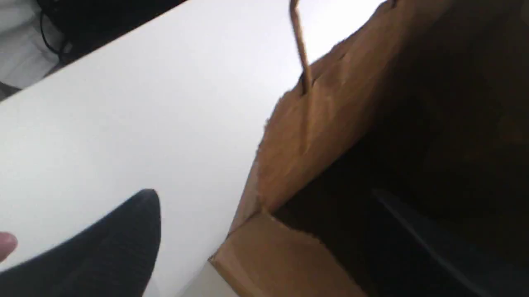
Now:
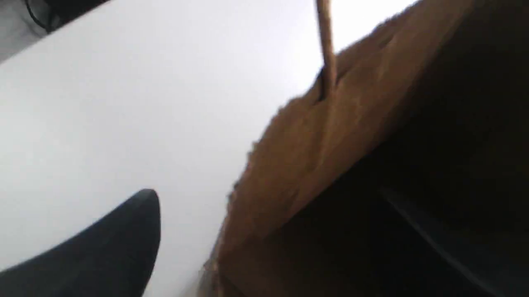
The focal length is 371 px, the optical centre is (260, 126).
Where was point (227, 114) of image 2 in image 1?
[225, 128]
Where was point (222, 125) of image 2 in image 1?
[221, 138]
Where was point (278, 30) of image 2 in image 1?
[271, 54]
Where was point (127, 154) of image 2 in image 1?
[137, 164]
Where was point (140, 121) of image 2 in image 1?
[148, 135]
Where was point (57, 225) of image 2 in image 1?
[74, 227]
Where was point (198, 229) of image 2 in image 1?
[199, 231]
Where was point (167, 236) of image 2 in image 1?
[171, 237]
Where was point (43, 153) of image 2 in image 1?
[62, 163]
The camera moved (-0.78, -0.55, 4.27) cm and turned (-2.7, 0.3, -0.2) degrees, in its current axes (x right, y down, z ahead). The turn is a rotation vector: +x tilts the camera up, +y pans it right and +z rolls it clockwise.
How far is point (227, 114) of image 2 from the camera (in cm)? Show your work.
Match in image 1: (225, 128)
Lens distortion: small
With the camera's turn undone = (225, 128) rotated by (2.7, -0.3, 0.2) degrees = (223, 110)
Disparity in x = 223 − 227 = -4 px, too small to triangulate
Estimated depth ≈ 36.0 cm
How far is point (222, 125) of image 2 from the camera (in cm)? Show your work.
Match in image 1: (221, 138)
Lens distortion: small
With the camera's turn undone = (221, 138) rotated by (2.7, -0.3, 0.2) degrees = (219, 120)
Disparity in y = 120 − 125 = -5 px, too small to triangulate
Estimated depth ≈ 35.6 cm
